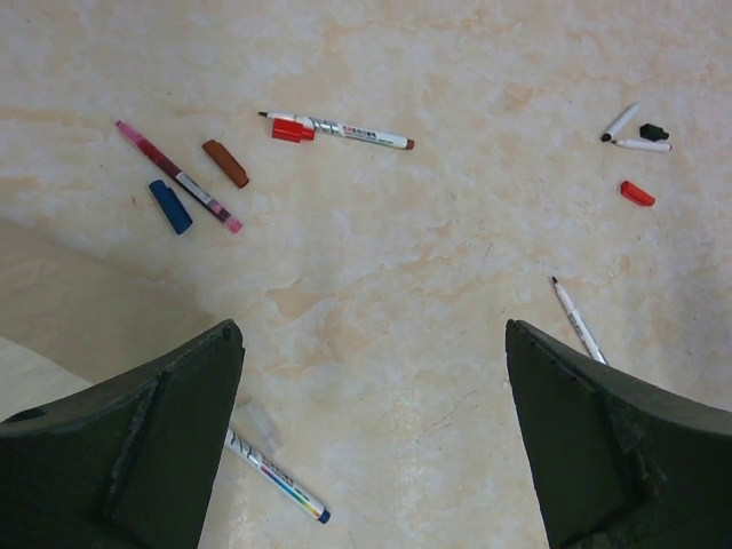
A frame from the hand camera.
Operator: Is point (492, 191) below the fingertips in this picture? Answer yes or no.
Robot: No.
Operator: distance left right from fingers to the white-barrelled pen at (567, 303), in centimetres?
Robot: Right 18.5 centimetres.
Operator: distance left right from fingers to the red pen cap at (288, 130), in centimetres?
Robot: Left 7.0 centimetres.
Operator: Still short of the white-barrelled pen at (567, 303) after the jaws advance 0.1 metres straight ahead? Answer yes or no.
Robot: Yes.
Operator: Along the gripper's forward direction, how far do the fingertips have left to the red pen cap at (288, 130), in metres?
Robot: 0.239 metres.
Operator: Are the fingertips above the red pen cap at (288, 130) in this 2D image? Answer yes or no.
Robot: No.
